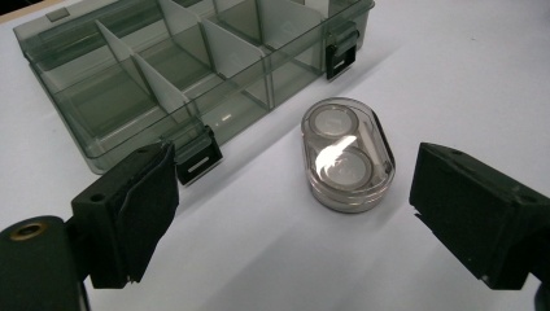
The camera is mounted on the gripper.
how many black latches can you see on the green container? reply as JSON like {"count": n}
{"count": 2}
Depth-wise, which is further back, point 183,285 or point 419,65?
Point 419,65.
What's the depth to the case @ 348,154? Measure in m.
Roughly 0.134 m.
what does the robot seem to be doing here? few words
Picking up or placing a small clear case
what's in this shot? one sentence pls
A black two-finger gripper is open around a small clear rounded case on a white surface, with a translucent green divided box behind it.
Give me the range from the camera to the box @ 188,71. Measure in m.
Roughly 0.195 m.
